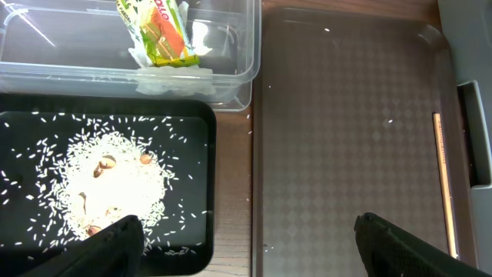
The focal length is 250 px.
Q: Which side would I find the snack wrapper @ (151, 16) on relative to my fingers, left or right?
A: Left, no doubt.
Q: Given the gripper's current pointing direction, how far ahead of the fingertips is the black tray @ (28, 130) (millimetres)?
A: Looks like 195 millimetres.
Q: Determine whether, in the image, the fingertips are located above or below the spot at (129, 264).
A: In the image, the fingertips are above the spot at (129, 264).
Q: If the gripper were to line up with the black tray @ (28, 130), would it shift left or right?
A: Should be left.
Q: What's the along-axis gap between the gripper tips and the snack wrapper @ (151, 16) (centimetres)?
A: Approx. 20.9 centimetres.
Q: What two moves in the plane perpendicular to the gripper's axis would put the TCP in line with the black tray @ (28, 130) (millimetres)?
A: Move the gripper 260 millimetres to the left and 48 millimetres down.
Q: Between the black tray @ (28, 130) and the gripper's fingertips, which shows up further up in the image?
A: The black tray @ (28, 130) is further up in the image.
